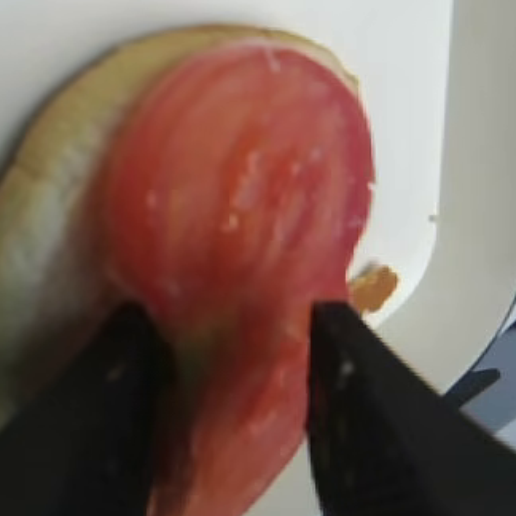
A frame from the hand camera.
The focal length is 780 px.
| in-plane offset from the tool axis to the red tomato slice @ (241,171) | right 0.0 inches, up 1.2 inches |
